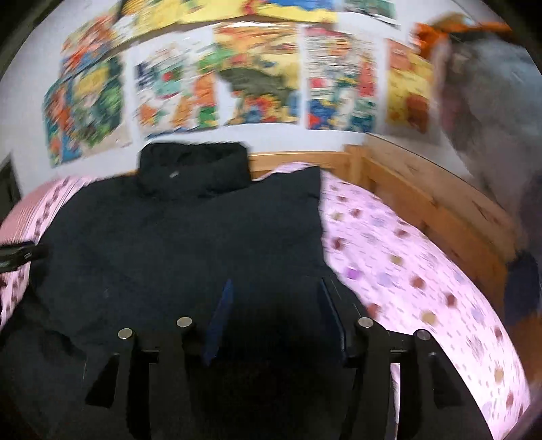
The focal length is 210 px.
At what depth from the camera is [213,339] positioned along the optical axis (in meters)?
0.076

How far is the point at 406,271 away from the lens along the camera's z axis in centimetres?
20.2

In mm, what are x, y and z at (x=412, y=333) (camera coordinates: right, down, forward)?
(130, 96, 144)

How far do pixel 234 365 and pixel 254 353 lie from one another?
1.9 centimetres

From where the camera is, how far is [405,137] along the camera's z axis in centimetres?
63.8

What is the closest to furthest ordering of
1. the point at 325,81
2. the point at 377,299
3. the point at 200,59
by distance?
the point at 377,299, the point at 200,59, the point at 325,81

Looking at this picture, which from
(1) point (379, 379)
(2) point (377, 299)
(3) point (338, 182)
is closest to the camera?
(1) point (379, 379)

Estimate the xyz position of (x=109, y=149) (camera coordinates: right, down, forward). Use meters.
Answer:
(-0.583, -0.288, 0.540)

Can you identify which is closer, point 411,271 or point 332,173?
point 411,271

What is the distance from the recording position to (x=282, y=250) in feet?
0.764

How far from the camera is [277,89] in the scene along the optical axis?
529 mm

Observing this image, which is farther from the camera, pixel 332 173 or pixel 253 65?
pixel 332 173

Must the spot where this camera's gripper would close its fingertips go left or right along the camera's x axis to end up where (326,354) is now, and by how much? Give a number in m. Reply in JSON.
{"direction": "right", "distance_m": 0.042}

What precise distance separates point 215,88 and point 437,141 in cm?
90.9

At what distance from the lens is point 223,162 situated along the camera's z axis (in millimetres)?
353

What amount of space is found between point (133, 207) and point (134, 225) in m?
0.053

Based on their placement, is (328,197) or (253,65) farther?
(253,65)

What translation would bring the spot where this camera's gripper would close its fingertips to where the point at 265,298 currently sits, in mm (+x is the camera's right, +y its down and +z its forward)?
(-7, 26, 55)

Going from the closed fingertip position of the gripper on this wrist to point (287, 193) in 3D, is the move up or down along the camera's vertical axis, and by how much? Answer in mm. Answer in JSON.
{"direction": "up", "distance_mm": 89}

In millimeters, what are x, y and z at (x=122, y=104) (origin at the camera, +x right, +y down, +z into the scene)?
(-493, -415, 465)

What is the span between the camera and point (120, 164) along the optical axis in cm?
58.3

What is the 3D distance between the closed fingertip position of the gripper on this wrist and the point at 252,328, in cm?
5.7

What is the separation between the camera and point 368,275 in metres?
0.213

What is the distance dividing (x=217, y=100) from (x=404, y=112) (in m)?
0.668

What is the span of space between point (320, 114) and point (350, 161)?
180 mm

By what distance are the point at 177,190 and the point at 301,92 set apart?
0.478 m
